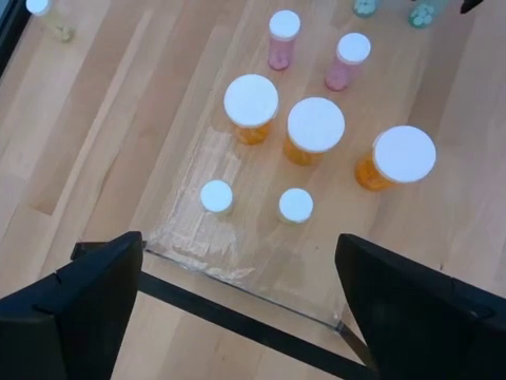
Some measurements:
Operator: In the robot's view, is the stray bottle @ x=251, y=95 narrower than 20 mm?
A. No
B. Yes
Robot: A
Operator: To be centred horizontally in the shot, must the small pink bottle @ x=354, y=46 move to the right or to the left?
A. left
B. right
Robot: A
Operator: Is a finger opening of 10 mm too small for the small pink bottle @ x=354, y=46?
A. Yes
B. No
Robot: A
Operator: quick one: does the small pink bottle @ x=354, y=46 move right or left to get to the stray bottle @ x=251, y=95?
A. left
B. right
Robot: A
